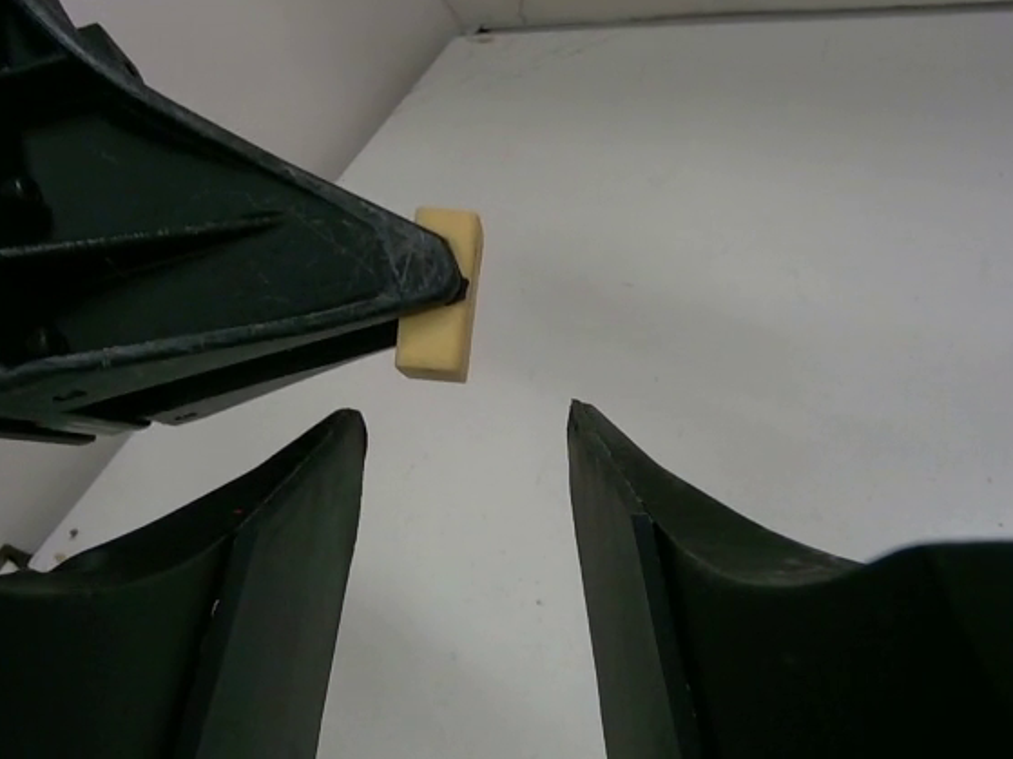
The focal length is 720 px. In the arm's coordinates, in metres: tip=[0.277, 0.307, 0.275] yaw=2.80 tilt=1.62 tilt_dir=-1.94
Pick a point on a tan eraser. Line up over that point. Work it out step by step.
Tan eraser: at (434, 352)
Spot straight below the gripper: (465, 421)
Error right in the picture ≈ 0.004 m
Error up in the picture ≈ 0.004 m
Picture right, in the arm's axes = (cos(yaw), sin(yaw)) = (cos(2.80), sin(2.80)) = (-0.942, 0.335)
Picture up, in the arm's axes = (-sin(yaw), cos(yaw)) = (-0.335, -0.942)
Move = error right * picture right + error up * picture up = 0.004 * (-0.942, 0.335) + 0.004 * (-0.335, -0.942) = (-0.005, -0.002) m
Target = tip + move = (0.277, 0.307) + (-0.005, -0.002) = (0.272, 0.305) m
Length of the move = sqrt((-0.005)^2 + (-0.002)^2) = 0.005 m
Lined up before the move (within 0.02 m)? 0.005 < 0.02, so yes
